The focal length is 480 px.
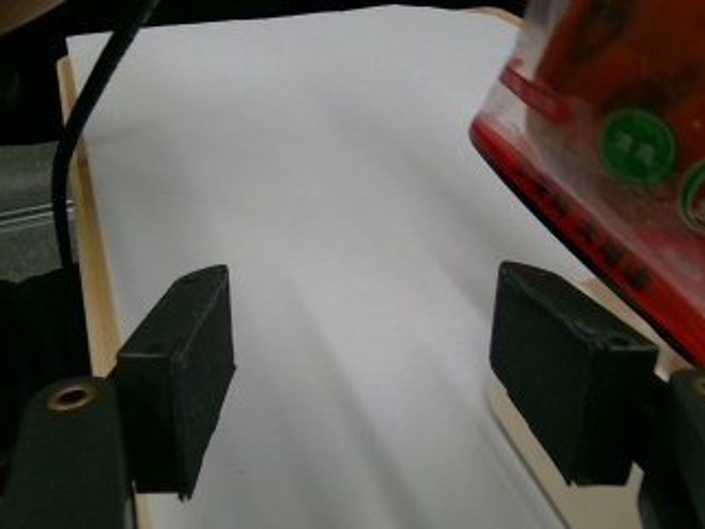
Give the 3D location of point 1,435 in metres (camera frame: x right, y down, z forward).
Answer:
(-0.191, 0.093, 0.247)

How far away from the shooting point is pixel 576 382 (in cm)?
7.6

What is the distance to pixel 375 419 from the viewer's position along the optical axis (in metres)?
0.211

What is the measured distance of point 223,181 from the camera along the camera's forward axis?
324 mm

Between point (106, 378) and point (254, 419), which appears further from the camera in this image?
point (254, 419)

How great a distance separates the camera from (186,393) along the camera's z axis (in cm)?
7.0

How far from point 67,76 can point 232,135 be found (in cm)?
20.6

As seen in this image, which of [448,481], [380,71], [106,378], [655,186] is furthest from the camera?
[380,71]

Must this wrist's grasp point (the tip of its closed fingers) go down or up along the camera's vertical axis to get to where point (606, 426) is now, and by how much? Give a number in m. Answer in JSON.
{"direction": "down", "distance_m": 0.018}

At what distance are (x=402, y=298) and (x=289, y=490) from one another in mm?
116

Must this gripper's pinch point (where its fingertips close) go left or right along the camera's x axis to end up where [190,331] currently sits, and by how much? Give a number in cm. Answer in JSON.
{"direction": "left", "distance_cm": 2.7}

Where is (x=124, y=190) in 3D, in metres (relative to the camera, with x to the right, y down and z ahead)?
(-0.152, -0.049, 0.309)

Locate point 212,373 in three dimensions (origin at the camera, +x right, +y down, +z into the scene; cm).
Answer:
(-2.5, 1.9, 8.3)

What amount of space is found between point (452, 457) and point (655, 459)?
142 mm

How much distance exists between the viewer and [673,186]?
13.4cm

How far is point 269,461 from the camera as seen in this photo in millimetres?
193

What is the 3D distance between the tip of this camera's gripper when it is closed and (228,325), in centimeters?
3.3

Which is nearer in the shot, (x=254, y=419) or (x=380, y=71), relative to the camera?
(x=254, y=419)

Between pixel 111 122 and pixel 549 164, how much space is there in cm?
33.8

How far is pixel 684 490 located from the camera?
64 mm

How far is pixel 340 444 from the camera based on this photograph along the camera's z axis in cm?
20.1

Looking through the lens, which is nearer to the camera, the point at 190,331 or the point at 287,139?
the point at 190,331

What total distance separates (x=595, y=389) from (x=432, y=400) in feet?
0.501

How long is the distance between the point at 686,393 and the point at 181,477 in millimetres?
72

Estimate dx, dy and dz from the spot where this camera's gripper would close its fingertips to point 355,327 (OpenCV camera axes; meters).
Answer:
(0.000, 0.026, 0.133)

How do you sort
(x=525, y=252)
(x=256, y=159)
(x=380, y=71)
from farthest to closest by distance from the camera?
(x=380, y=71), (x=256, y=159), (x=525, y=252)

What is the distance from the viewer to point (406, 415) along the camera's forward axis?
0.699 ft
